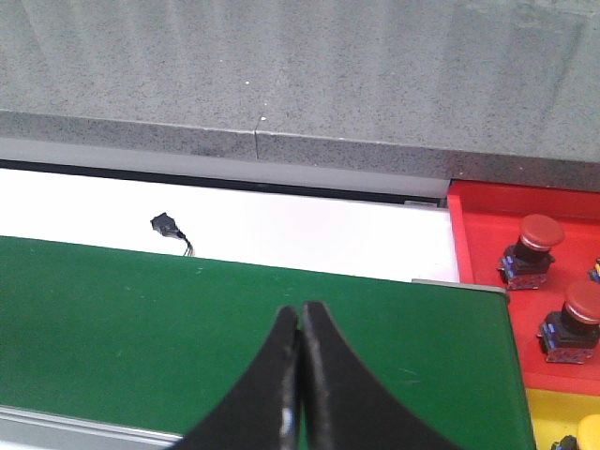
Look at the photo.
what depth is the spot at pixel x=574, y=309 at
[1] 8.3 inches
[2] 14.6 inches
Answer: 2
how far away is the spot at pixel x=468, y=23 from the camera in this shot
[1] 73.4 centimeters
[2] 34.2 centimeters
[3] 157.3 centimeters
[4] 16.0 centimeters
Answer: 1
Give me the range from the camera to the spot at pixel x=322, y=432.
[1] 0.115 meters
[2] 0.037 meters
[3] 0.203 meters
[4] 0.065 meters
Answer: 4
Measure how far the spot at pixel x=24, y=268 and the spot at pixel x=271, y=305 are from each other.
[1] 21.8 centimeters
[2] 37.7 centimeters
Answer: 1
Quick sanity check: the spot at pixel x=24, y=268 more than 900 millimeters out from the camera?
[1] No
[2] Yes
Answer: 1
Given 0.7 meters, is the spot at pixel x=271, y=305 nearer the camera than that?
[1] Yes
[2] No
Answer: 1
